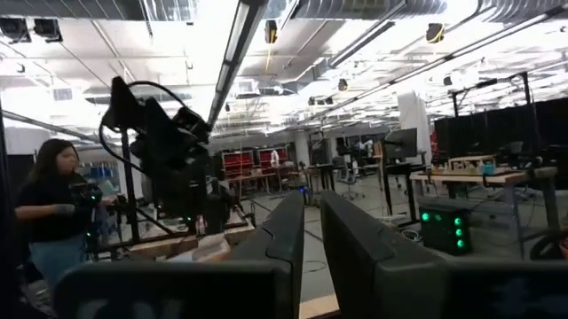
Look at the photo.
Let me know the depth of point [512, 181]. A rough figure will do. approximately 2.76 meters
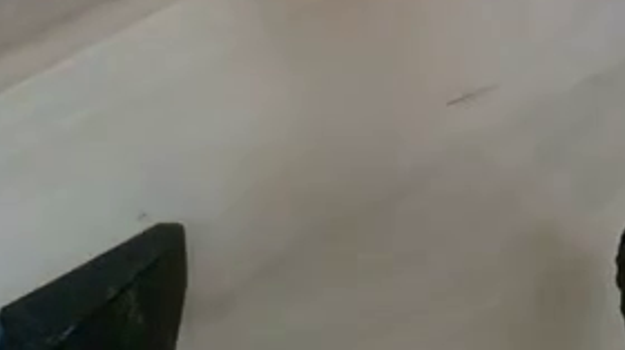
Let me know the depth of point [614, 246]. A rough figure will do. approximately 0.13 meters
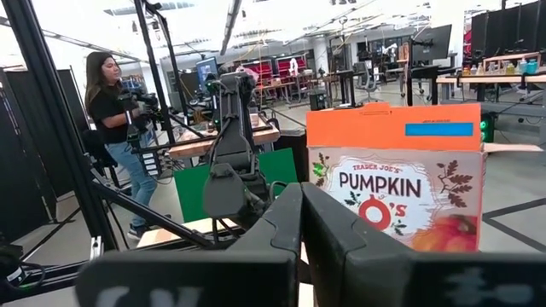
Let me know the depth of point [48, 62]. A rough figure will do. approximately 0.54 meters
